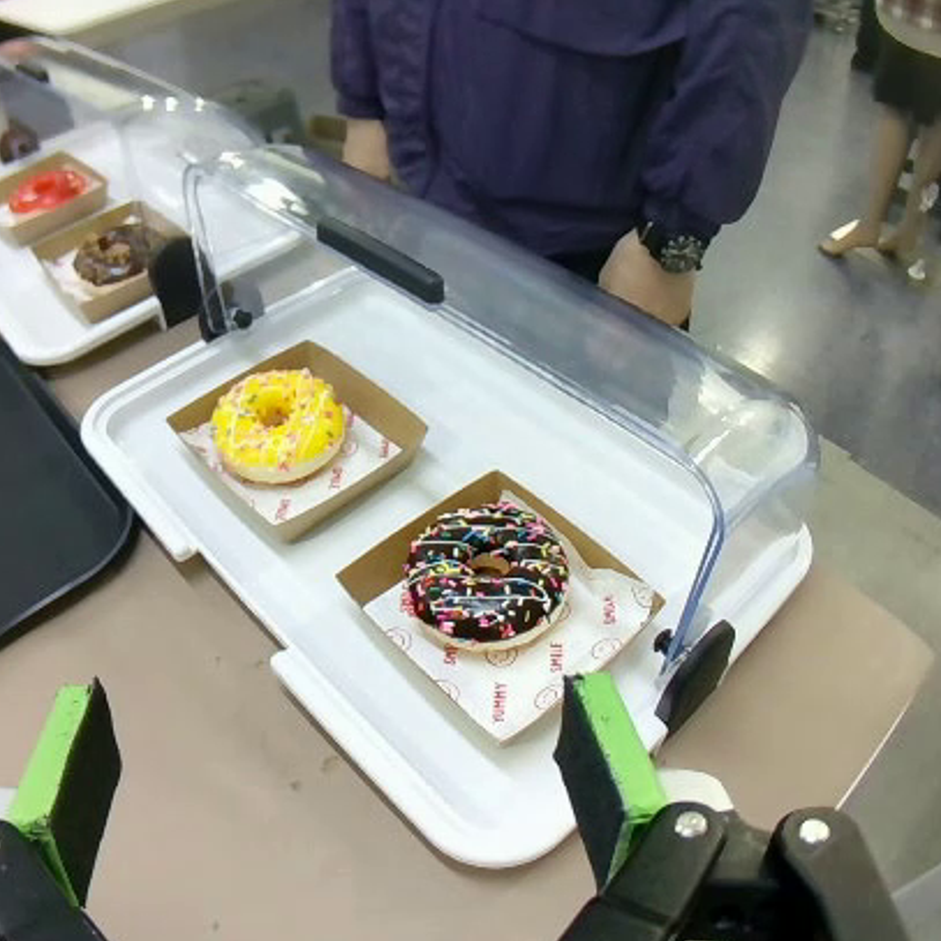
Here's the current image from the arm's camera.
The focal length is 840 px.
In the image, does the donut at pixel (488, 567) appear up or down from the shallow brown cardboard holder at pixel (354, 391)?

down

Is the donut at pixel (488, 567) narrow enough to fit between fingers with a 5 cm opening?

nope

